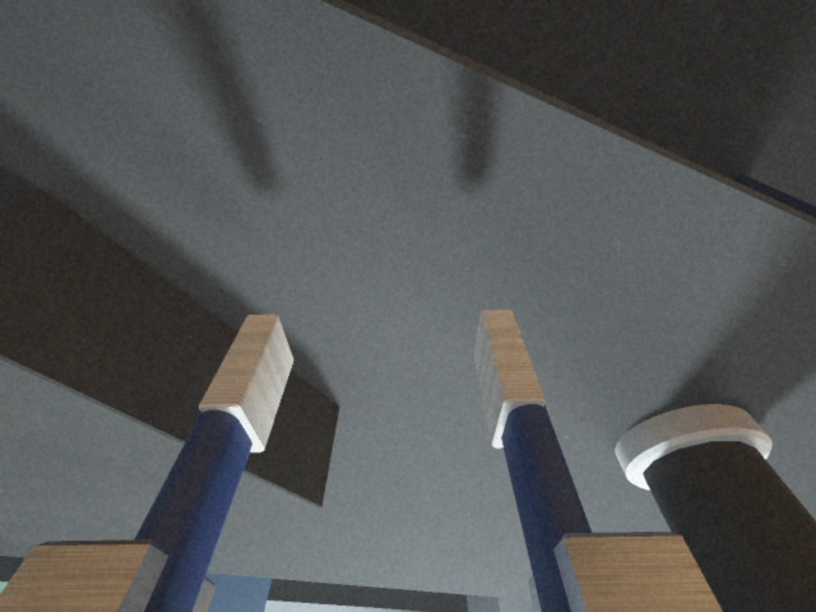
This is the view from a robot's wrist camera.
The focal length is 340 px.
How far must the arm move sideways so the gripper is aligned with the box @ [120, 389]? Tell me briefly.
Close to 97mm left.
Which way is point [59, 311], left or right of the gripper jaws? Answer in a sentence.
For point [59, 311], it's left.
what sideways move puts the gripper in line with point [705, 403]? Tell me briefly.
From here, 205mm right.
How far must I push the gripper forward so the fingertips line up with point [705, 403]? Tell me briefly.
About 46mm along the axis.
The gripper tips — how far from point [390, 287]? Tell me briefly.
approx 49mm
